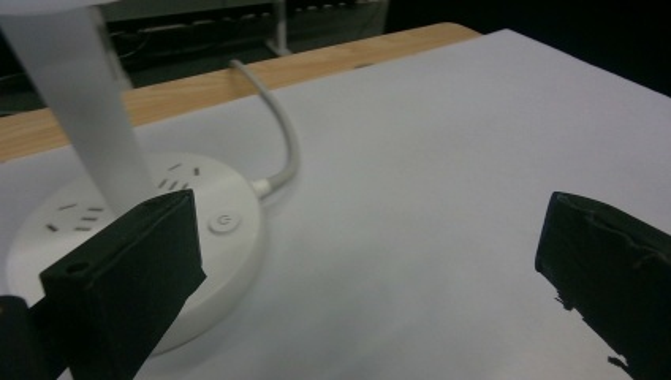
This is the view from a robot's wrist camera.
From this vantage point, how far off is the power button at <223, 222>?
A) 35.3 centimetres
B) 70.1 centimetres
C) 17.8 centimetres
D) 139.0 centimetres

C

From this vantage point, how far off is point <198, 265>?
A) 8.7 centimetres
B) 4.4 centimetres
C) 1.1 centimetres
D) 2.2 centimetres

A

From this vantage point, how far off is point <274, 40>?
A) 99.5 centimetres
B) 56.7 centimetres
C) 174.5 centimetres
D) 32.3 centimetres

C

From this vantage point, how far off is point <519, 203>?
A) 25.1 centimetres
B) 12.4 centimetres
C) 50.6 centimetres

A

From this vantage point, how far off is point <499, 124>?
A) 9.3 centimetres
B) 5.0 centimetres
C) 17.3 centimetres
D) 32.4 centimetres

D

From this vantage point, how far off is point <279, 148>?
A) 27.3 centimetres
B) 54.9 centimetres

A

